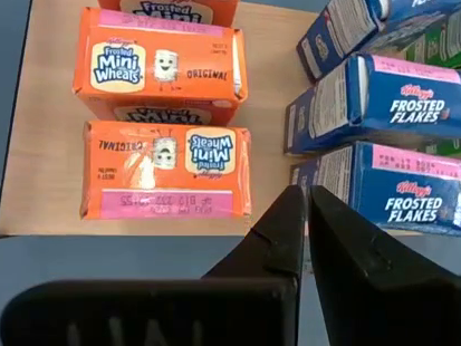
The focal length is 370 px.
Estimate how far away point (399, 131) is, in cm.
19.0
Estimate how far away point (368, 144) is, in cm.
18.5
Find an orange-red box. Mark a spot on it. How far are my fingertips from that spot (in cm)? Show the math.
Where the fingertips would meet: pixel (314, 206), depth: about 10.9 cm
Orange-red box: pixel (160, 73), depth: about 15.9 cm
Forward = object depth - fingertip depth = 15.9 - 10.9 = 5.0 cm
Right of the fingertips: about -6.2 cm
Down from the fingertips: about -5.0 cm
Straight-line distance = sqrt(forward^2 + right^2 + down^2) = sqrt(5.0^2 + (-6.2)^2 + (-5.0)^2) = 9.4 cm
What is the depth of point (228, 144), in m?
0.166
